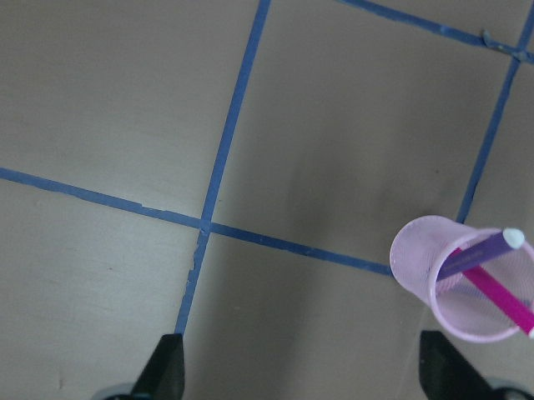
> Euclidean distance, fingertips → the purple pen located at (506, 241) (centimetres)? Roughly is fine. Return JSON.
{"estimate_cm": 19}
